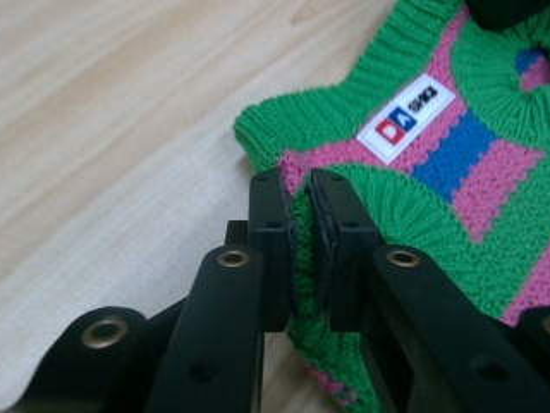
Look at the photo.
Q1. Which lies at a shorter distance from the camera: the spot at (x=416, y=133) or the spot at (x=310, y=367)? Tell me briefly.
A1. It looks like the spot at (x=310, y=367) is nearer.

Q2. Work out how far the white label at (x=406, y=117) is from the spot at (x=310, y=367). Measure in millimeters. Tell me briefly.
A2. roughly 80 millimetres

Q3. Distance of the white label at (x=406, y=117) from the lens (millimeters)? Tell me briefly.
A3. 119 millimetres from the camera.

Q4. Estimate the camera's range to the spot at (x=207, y=221). Measure in millimeters. Tell me briefly.
A4. Around 120 millimetres.

Q5. From where this photo was taken, how far away is the spot at (x=334, y=109) (millimeters)? Tell me briefly.
A5. About 121 millimetres from the camera.

Q6. Let me check the distance from the spot at (x=289, y=365) to the spot at (x=128, y=260). Measure in millimeters. Tell me briefly.
A6. About 57 millimetres apart.

Q7. does the camera sit more than 200 millimetres from the spot at (x=289, y=365)
True or false?
A7. false

Q8. How far from the camera would you say the spot at (x=427, y=119) is (millimeters)? Tell me briefly.
A8. The depth is 118 millimetres.

